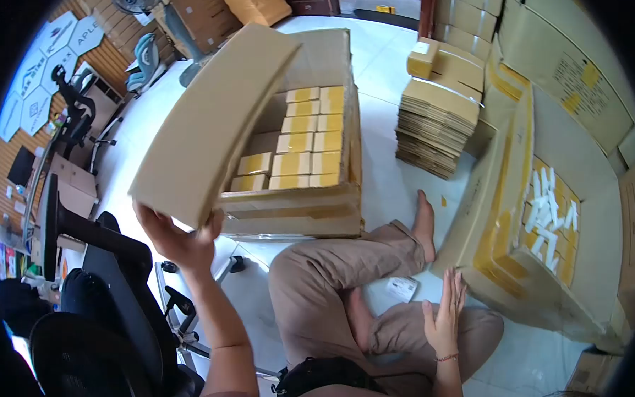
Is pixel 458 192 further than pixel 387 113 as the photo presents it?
No

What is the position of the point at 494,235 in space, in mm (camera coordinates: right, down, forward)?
(297, 57, 274)

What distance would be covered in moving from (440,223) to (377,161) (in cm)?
30.3

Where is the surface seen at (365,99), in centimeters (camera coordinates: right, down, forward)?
(19.5, -41.2, 82.7)

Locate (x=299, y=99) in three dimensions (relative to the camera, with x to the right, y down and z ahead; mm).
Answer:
(-57, -311, 635)

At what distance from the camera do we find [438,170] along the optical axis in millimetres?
639

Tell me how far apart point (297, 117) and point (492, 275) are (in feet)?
2.02

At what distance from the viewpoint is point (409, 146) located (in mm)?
635

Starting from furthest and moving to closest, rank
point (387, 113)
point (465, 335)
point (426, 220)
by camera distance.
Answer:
point (387, 113), point (426, 220), point (465, 335)

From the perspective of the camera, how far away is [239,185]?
568 mm

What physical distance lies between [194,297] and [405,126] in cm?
63.4

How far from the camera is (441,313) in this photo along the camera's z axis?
32.7 centimetres

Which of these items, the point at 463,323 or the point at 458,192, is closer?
the point at 463,323

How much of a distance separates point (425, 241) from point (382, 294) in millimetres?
197

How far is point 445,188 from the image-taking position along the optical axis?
65.2 cm

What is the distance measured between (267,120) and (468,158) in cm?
80.4

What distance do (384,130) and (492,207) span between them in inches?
20.48

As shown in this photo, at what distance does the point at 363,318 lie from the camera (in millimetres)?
517

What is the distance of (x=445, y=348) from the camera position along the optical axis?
29.4 cm

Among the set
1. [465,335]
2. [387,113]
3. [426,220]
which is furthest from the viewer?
[387,113]

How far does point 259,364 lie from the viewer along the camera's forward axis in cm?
50.9

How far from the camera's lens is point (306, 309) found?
460 millimetres
